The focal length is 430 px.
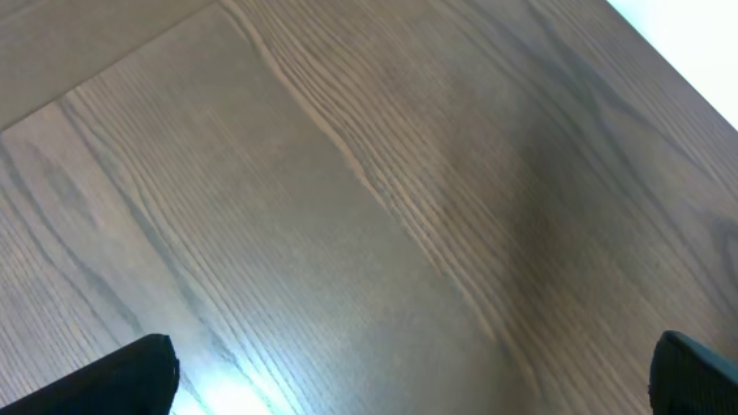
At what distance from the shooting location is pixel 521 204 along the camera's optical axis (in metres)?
0.424

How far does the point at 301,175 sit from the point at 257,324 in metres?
0.146

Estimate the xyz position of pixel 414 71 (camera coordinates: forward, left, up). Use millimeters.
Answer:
(452, -49, 145)

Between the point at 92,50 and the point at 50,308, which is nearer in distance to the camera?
the point at 50,308

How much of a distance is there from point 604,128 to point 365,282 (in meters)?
0.303

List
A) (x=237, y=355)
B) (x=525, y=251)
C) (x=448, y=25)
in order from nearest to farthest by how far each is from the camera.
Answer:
(x=237, y=355)
(x=525, y=251)
(x=448, y=25)

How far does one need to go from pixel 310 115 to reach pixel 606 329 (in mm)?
359

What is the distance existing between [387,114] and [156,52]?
24.9cm

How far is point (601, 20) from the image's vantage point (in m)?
0.479

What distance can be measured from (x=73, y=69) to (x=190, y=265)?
240mm

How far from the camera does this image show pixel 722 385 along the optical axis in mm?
63

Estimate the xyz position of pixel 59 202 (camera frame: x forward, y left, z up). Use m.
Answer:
(0.403, 0.293, 0.004)

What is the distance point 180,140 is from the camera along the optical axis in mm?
423

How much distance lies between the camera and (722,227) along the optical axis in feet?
1.401

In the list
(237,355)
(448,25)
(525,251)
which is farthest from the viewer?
(448,25)

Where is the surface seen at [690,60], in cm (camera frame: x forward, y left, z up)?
(46.7, -36.2, 16.6)

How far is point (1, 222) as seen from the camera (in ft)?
1.302

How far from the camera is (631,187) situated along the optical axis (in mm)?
433

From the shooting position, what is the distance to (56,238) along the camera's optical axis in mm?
395

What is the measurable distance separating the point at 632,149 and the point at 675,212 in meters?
0.078

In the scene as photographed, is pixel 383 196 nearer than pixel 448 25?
Yes

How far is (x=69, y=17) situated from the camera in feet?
1.471

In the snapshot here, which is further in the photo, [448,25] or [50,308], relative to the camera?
[448,25]
